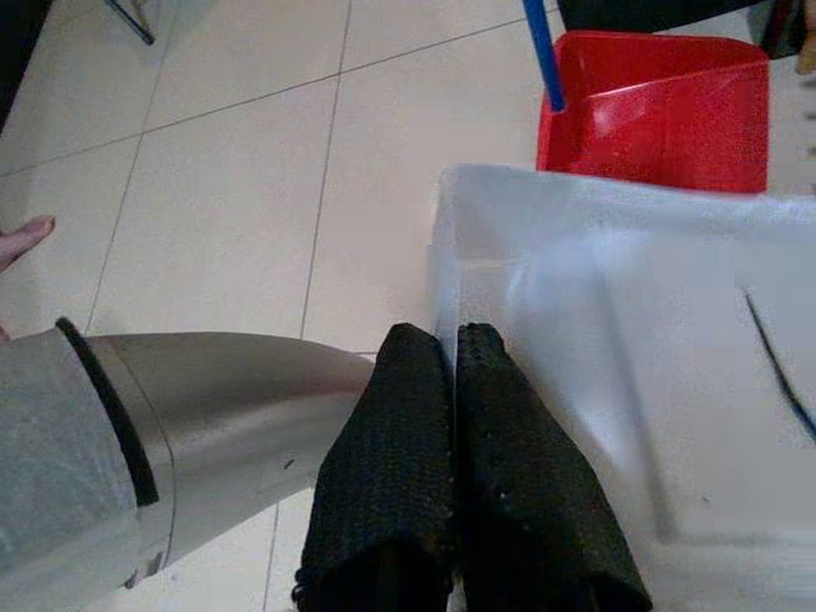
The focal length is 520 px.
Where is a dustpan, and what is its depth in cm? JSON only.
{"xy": [657, 107], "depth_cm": 68.7}
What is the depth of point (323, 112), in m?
0.962
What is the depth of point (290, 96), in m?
1.011
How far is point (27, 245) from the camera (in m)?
1.212
